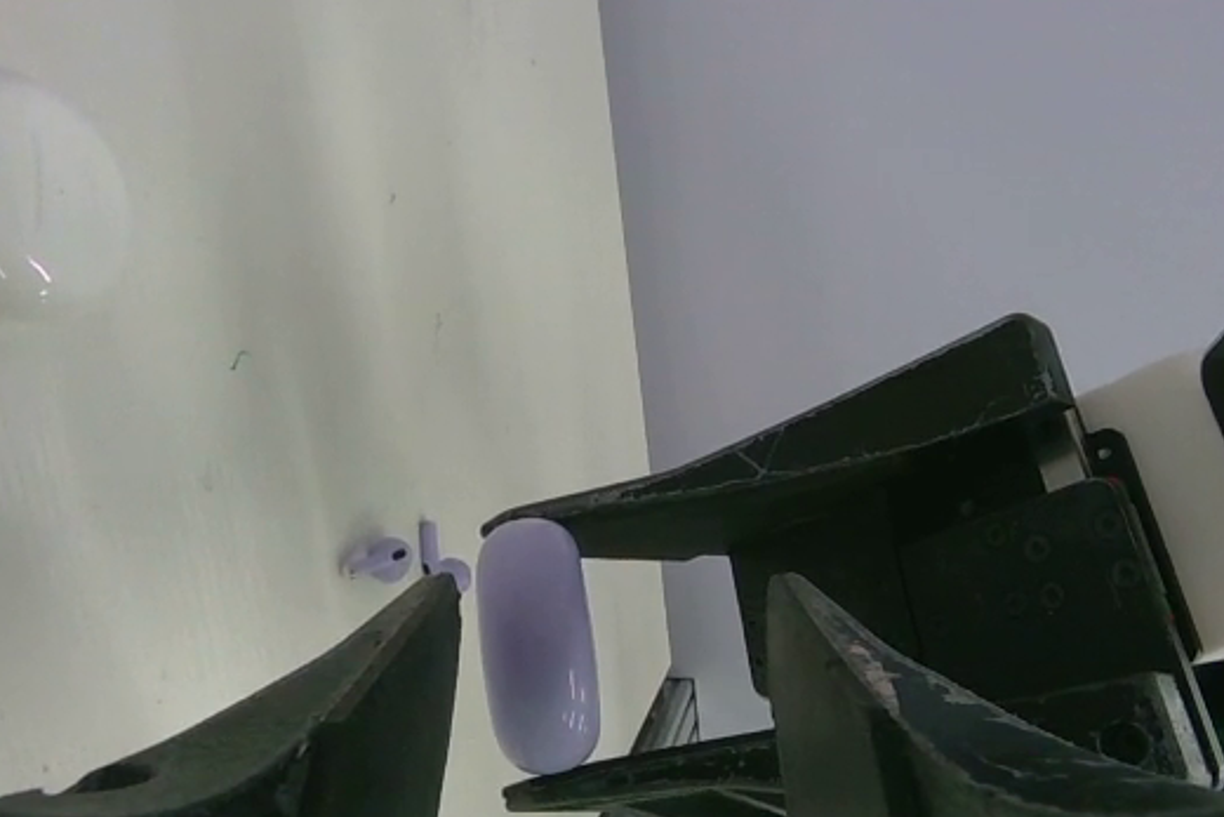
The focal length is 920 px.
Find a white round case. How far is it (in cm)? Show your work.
Pixel: (1, 191)
Edges: (1, 71), (1, 316)
Span in pixels = 316 - 71 = 245 px
True span ~ 4.7 cm
Distance from the camera = focal length * true span / span in pixels = 920 * 4.7 / 245 = 17.6 cm
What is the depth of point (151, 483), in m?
0.228
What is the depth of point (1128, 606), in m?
0.172
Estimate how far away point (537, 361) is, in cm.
51.4
